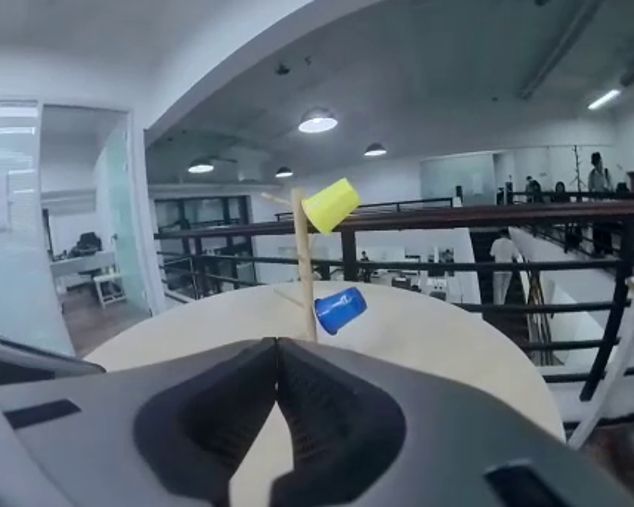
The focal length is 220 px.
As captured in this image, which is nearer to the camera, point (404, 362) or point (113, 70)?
point (404, 362)

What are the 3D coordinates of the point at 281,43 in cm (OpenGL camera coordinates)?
(-17.4, 130.3, -103.5)

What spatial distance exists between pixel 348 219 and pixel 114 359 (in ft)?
3.306

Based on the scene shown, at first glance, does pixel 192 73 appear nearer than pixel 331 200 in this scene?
No

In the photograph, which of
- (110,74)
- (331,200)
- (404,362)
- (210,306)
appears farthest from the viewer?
(110,74)

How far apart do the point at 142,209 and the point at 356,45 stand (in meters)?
3.596

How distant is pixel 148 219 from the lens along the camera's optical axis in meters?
1.839

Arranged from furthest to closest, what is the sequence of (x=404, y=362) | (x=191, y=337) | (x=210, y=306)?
(x=210, y=306)
(x=191, y=337)
(x=404, y=362)

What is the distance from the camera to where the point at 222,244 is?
6.602m

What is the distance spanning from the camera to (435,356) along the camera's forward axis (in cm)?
41.1

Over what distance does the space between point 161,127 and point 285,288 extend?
2.216m

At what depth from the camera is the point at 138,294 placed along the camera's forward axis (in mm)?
2043

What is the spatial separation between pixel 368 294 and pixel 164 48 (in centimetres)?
284.1

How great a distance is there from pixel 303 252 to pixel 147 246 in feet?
7.263

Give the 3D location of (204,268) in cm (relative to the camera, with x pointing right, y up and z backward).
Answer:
(-96.3, -14.4, -178.1)

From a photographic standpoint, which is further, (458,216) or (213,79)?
(213,79)

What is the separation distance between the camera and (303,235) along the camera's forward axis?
38.4cm

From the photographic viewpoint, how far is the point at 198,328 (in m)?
0.571

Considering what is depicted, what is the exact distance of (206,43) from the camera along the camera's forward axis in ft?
3.663

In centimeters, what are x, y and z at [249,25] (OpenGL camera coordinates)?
(-36.6, 140.2, -93.0)

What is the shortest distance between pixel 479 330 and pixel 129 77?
3168 millimetres

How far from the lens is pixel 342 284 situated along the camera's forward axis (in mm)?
866

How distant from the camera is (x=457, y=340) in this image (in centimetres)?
44.6
